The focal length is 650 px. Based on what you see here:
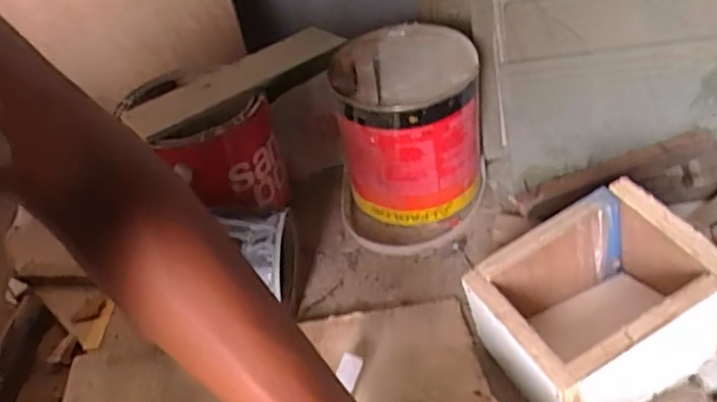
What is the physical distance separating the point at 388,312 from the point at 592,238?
0.20 m

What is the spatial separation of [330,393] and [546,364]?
164mm

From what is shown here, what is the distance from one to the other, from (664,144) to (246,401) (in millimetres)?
515

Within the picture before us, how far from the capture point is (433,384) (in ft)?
1.78

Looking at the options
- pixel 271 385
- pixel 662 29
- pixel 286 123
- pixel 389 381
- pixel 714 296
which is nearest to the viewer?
pixel 271 385

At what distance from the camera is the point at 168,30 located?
28.88 inches

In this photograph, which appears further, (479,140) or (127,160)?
(479,140)

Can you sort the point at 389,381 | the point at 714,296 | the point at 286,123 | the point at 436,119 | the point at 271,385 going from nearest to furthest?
the point at 271,385 → the point at 714,296 → the point at 389,381 → the point at 436,119 → the point at 286,123

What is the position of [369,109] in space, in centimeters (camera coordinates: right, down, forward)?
(1.1, -8.4, 60.7)

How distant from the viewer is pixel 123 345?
24.13 inches

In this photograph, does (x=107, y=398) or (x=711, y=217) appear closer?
(x=107, y=398)

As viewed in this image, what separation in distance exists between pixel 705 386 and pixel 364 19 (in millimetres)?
603

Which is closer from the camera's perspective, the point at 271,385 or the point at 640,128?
the point at 271,385

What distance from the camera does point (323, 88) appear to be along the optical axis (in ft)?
2.68

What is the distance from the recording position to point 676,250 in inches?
18.39

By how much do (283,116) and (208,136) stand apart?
0.23 metres

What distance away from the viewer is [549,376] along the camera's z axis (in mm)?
431

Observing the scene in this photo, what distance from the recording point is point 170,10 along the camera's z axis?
71.7cm

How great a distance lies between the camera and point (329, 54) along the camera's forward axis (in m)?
0.67

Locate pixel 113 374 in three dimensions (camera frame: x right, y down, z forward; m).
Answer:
(-0.208, 0.149, 0.564)

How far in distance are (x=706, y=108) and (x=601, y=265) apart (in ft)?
0.85

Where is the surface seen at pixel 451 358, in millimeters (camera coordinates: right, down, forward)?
(81, 136, 556)

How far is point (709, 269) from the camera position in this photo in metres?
0.44
